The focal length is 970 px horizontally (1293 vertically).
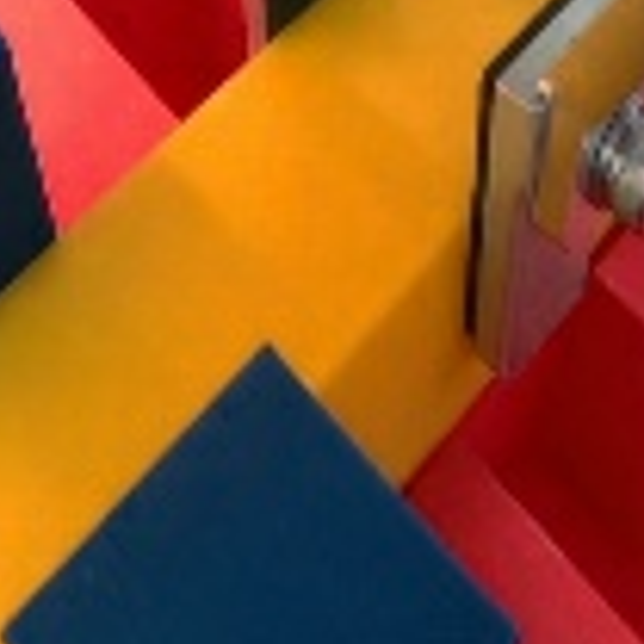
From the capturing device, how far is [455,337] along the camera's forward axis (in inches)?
5.29

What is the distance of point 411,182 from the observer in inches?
4.98

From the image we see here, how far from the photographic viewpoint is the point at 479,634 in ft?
0.251

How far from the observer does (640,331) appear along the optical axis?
15.8 cm

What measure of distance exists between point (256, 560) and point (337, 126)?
0.063m

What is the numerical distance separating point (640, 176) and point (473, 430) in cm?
5.9

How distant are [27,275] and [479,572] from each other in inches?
2.70

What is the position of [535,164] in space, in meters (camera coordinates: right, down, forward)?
(0.024, -0.013, 0.110)

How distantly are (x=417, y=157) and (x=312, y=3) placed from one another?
3.0cm

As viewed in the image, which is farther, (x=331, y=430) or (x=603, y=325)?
(x=603, y=325)

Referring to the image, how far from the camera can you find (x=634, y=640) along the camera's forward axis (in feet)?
0.434

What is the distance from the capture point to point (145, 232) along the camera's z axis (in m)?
0.123

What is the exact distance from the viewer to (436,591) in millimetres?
78

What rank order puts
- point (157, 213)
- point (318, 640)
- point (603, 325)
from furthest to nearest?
point (603, 325) > point (157, 213) > point (318, 640)

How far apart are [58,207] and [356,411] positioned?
6.9 centimetres

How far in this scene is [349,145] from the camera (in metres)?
0.130

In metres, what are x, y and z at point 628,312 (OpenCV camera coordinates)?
(0.051, -0.001, 0.158)

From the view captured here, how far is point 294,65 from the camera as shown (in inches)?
5.42

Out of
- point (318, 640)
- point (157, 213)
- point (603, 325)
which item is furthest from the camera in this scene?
point (603, 325)

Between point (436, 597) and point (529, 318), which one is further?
point (529, 318)

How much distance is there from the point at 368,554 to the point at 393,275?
0.143 feet

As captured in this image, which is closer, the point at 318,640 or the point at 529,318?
the point at 318,640

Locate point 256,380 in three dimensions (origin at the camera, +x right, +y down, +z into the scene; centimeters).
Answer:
(-0.6, 0.4, 8.6)
